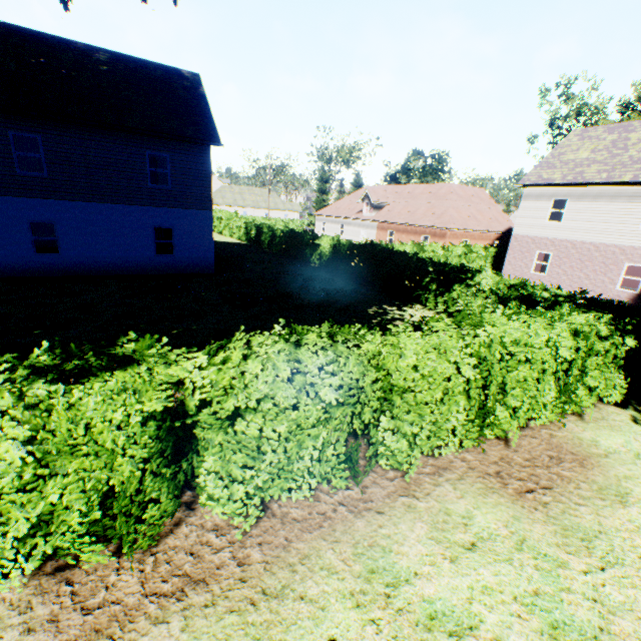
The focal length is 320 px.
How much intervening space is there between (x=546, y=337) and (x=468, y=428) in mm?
2295

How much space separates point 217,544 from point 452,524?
3.17 m

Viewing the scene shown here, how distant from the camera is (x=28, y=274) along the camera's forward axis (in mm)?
15000

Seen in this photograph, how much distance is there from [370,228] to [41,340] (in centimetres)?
3460

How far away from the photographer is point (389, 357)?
4.40 metres

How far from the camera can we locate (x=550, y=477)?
18.1 ft

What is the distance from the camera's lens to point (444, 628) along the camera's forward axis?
3.34 metres

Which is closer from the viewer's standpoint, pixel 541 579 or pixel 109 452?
pixel 109 452

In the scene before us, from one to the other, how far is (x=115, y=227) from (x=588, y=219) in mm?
27358

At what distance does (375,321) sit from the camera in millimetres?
12898

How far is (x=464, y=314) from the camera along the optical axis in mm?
6355

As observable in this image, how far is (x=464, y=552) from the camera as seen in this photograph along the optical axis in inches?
163

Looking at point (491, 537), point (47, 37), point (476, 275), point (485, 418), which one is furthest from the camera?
point (47, 37)

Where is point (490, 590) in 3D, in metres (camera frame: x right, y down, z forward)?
(1.97, 3.14, 3.73)

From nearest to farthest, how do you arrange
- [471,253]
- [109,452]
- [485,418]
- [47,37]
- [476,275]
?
[109,452] < [485,418] < [476,275] < [47,37] < [471,253]

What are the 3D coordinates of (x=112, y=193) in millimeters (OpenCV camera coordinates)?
(-10091, -6152, 15562)

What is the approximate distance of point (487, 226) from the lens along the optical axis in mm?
31688

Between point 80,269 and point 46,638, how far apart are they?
16.8 metres

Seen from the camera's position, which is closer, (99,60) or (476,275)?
(476,275)

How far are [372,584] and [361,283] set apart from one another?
1680 cm

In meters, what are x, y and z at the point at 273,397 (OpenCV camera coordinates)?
(-0.58, 0.96, 4.02)

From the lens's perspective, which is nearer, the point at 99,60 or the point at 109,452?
the point at 109,452

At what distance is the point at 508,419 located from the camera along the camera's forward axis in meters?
6.08
